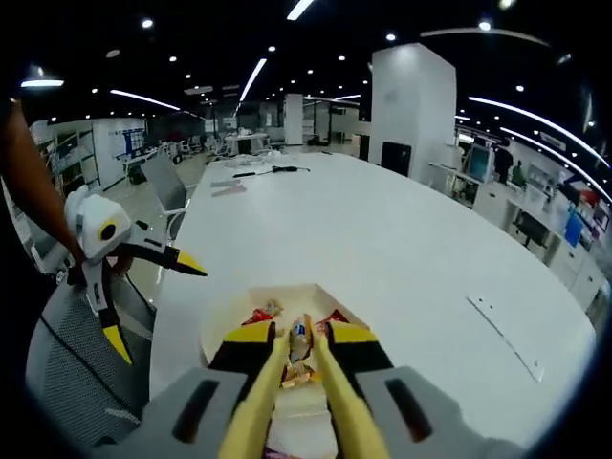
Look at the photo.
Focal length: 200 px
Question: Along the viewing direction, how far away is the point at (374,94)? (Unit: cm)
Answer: 259.7

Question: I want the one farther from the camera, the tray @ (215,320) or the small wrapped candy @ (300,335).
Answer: tray

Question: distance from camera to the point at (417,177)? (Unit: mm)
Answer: 2442

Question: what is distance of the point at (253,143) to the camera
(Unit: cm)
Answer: 479.0

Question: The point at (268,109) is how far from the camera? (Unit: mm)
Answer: 5600

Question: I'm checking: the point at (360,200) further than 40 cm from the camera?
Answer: Yes.

